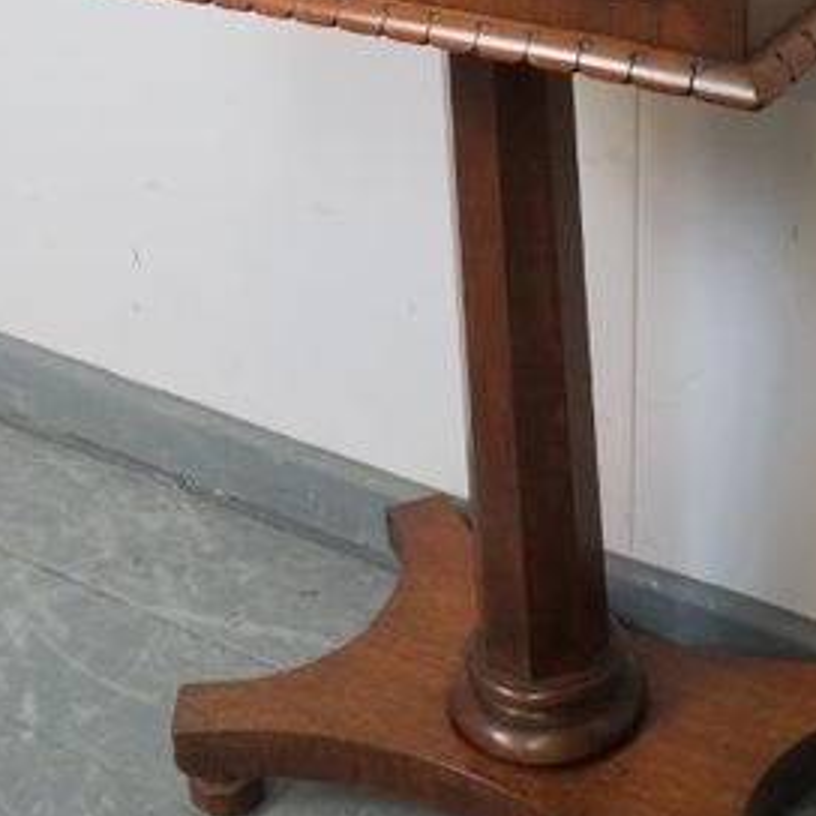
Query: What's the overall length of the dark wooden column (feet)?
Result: 1.4
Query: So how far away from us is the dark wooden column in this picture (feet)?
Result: 5.2
